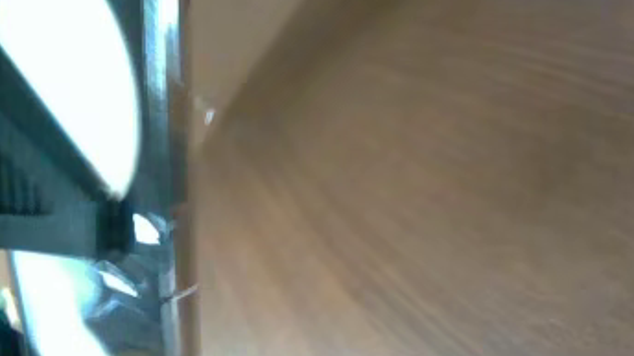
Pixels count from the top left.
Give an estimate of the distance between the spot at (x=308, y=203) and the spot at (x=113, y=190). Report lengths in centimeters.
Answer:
41.9 cm
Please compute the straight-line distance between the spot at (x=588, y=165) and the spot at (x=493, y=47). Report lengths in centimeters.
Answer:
15.1 cm
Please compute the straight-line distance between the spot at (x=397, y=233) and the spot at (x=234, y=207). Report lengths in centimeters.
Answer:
28.1 cm
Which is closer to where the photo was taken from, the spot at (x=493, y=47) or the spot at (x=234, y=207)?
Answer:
The spot at (x=493, y=47)
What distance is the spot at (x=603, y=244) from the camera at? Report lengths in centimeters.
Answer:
29.2 cm
